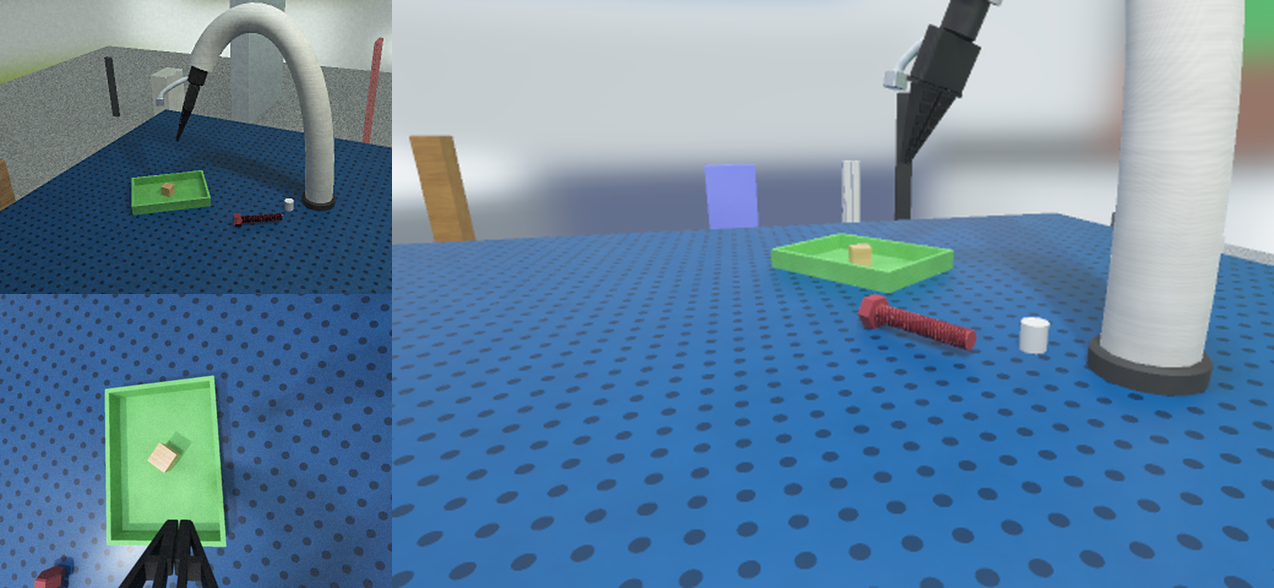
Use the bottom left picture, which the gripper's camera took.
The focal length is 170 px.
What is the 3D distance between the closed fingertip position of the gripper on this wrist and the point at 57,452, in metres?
0.295

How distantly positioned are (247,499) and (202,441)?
103 millimetres

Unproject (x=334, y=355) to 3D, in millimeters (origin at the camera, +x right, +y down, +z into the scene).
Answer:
(193, -119, 239)

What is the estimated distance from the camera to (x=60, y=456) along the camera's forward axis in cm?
28.9

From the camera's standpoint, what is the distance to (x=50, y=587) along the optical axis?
0.245 m

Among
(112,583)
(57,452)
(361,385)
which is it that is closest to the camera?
(361,385)

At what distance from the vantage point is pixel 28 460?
297mm

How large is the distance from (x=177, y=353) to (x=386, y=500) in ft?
1.151

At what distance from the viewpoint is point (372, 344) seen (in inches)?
9.17

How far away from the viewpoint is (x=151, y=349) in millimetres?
280

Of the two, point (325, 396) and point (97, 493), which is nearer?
point (325, 396)

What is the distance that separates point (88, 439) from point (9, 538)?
217 millimetres

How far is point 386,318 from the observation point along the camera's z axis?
0.765ft

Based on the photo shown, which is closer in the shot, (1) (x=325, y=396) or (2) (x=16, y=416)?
(1) (x=325, y=396)

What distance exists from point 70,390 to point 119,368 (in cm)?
9.6

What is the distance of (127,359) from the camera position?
0.936 feet

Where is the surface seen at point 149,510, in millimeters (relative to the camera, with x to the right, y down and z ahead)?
(-70, 105, 256)

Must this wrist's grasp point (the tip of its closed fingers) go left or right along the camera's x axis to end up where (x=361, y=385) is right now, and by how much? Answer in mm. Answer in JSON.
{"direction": "right", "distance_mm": 233}

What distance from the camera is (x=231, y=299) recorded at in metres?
0.268

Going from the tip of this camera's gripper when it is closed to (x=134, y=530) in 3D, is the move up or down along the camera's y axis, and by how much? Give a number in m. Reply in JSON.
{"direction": "down", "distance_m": 0.085}

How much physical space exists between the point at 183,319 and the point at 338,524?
1.215 feet

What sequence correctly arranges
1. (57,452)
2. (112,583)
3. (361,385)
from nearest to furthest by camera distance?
(361,385), (112,583), (57,452)

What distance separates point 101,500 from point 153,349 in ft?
0.846

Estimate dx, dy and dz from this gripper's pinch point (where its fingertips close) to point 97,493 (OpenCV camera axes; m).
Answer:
(-0.147, 0.034, 0.173)

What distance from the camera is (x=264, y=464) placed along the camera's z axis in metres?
0.241

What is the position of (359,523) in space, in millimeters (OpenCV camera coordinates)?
(209, 105, 218)

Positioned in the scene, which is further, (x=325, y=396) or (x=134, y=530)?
(x=134, y=530)
